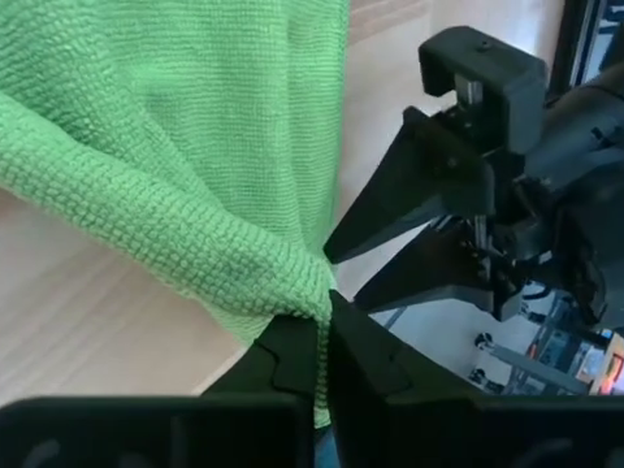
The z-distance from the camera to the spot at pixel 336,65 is 205 mm.
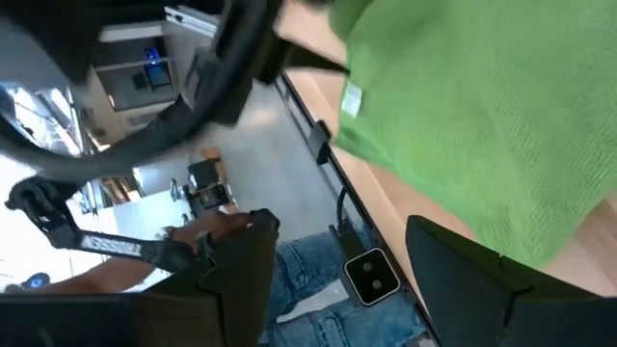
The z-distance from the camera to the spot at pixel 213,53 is 185 mm.
